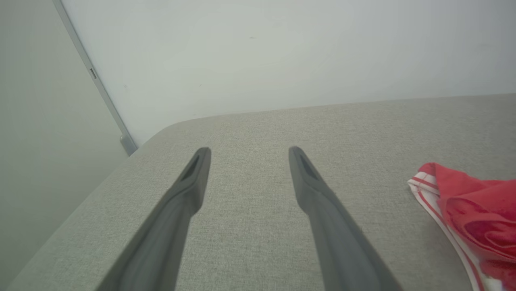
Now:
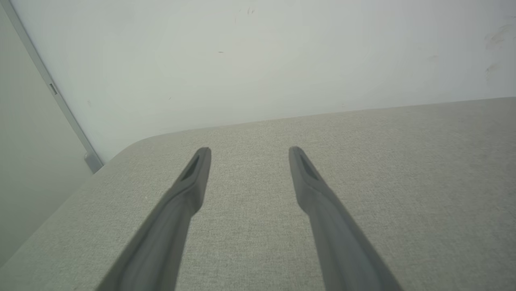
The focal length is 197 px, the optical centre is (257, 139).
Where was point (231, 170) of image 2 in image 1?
[267, 154]
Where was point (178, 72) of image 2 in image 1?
[210, 58]
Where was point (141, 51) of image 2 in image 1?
[175, 37]
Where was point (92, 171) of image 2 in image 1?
[127, 153]
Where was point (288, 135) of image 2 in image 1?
[323, 122]
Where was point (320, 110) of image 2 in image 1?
[353, 99]
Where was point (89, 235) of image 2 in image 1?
[134, 207]
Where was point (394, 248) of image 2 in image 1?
[444, 238]
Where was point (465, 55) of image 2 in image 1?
out of view
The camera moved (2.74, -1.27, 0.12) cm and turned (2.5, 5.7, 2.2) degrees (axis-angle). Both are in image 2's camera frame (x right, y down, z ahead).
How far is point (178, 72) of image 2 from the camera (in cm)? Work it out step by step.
Match in image 1: (210, 58)
Lens distortion: small
With the camera's turn undone = (210, 58) rotated by (-2.5, -5.7, -2.2) degrees = (187, 68)
Parallax in x = 187 - 178 = 9 px, too small to triangulate
Depth ≈ 64.1 cm
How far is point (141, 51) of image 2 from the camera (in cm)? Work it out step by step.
Match in image 1: (175, 37)
Lens distortion: small
With the camera's turn undone = (175, 37) rotated by (-2.5, -5.7, -2.2) degrees = (149, 47)
Parallax in x = 149 - 141 = 8 px, too small to triangulate
Depth ≈ 61.2 cm
